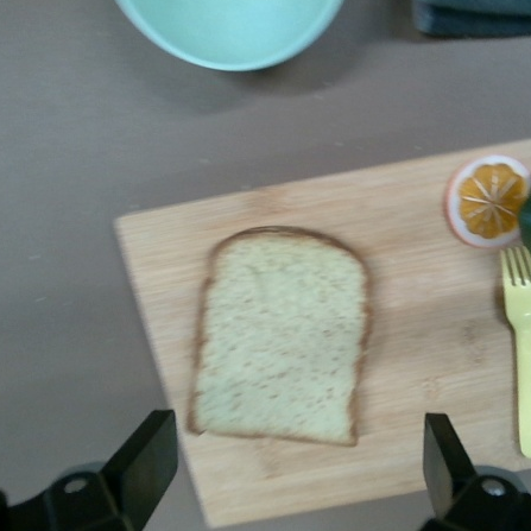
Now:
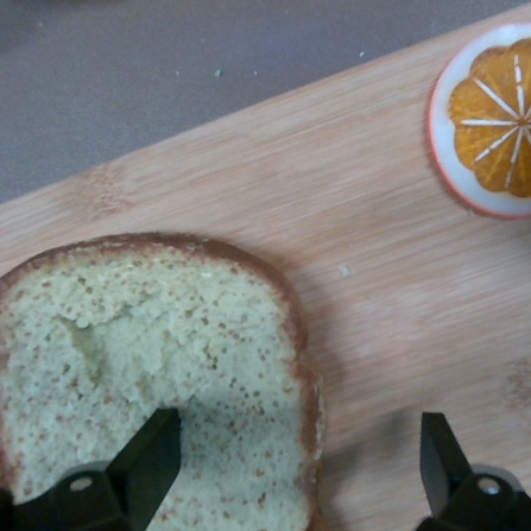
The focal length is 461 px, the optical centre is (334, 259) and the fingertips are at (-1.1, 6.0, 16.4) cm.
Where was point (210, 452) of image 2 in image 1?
[312, 344]
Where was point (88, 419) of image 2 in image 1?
[252, 320]
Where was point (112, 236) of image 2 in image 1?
[280, 227]
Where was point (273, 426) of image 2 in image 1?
[347, 335]
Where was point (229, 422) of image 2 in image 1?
[325, 330]
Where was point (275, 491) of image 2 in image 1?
[341, 368]
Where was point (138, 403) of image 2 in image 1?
[280, 315]
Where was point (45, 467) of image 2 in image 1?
[223, 342]
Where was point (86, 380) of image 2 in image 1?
[255, 299]
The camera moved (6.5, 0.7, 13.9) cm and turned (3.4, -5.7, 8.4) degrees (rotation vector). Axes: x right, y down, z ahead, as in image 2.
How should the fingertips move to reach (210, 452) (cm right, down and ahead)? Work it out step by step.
In image 1: (312, 344)
Lens distortion: small
Corrected for the turn = (312, 344) rotated by (-3.4, 5.7, -8.4) degrees = (373, 372)
Shift in x = 373 - 210 = 163 px
Pixels from centre = 373 - 334 = 39 px
Depth = (focal length · move right - pixels from centre · move ahead) / shift = (461 · 6.5 - 39 · 13.9) / 163 = (2996.5 - 542.1) / 163 = 2454.4 / 163 = 15.1 cm
Right of the camera = (x - centre x) · depth / focal length = (210 - 334) · 15.1 / 461 = -4.1 cm
Down from the camera = (y - centre y) · depth / focal length = (452 - 259) · 15.1 / 461 = 6.3 cm
Offset = (right, down, depth) - fingertips = (-4.1, 6.3, 15.1) - (-1.1, 6.0, 16.4) = (-3.0, 0.3, -1.3) cm
Between the fingers? maybe
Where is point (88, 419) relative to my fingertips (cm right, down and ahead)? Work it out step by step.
In image 1: (252, 320)
Lens distortion: small
Corrected for the turn = (252, 320) rotated by (-3.4, 5.7, -8.4) degrees = (310, 355)
Shift in x = 310 - 88 = 222 px
Pixels from centre = 310 - 334 = -24 px
Depth = (focal length · move right - pixels from centre · move ahead) / shift = (461 · 6.5 - (-24) · 13.9) / 222 = (2996.5 - (-333.6)) / 222 = 3330.1 / 222 = 15.0 cm
Right of the camera = (x - centre x) · depth / focal length = (88 - 334) · 15.0 / 461 = -8.0 cm
Down from the camera = (y - centre y) · depth / focal length = (419 - 259) · 15.0 / 461 = 5.2 cm
Offset = (right, down, depth) - fingertips = (-8.0, 5.2, 15.0) - (-1.1, 6.0, 16.4) = (-6.9, -0.8, -1.4) cm
Between the fingers? no
